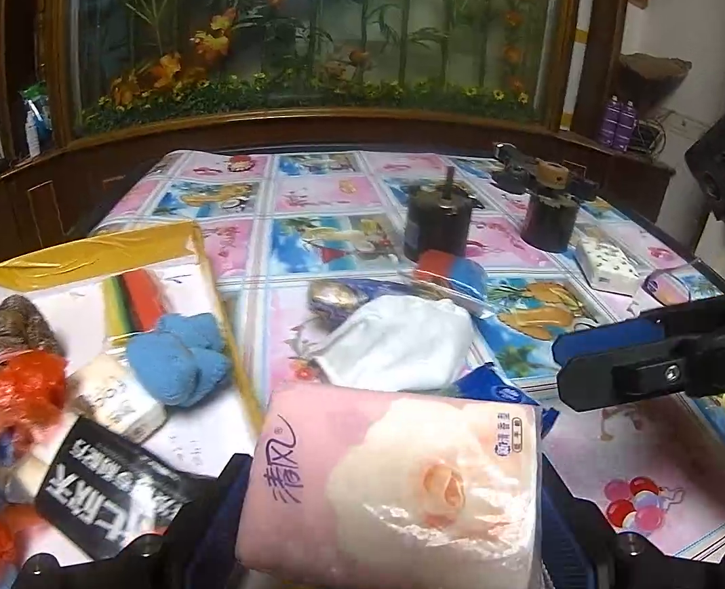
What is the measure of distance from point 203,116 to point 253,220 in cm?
103.7

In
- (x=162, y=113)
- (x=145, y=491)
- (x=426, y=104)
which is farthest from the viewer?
(x=426, y=104)

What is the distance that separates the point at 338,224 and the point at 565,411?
1.003 feet

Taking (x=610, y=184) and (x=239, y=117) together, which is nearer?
(x=239, y=117)

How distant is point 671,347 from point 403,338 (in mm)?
152

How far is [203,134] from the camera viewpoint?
4.117ft

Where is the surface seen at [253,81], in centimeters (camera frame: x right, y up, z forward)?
(-38.1, 74.7, 128.5)

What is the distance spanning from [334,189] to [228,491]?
0.498 m

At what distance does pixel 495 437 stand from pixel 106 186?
5.156ft

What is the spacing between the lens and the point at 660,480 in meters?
0.183

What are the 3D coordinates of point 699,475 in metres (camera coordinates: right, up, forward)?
(0.215, -0.108, 0.182)

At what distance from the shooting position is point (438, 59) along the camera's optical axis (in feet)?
4.456

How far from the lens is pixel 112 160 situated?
4.001 feet

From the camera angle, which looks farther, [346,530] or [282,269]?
[282,269]

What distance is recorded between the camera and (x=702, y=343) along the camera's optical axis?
0.099 metres

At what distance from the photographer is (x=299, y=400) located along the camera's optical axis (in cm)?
11.0

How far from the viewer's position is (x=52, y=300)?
0.292m

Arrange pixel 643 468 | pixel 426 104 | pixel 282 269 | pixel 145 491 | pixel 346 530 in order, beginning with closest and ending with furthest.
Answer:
pixel 346 530 → pixel 145 491 → pixel 643 468 → pixel 282 269 → pixel 426 104

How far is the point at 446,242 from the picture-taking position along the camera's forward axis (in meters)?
0.363

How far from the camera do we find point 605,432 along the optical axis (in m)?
0.217

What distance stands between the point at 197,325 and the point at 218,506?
0.512 ft

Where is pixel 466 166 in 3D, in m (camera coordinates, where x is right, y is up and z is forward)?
(0.180, 0.231, 0.703)

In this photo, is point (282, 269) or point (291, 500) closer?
point (291, 500)
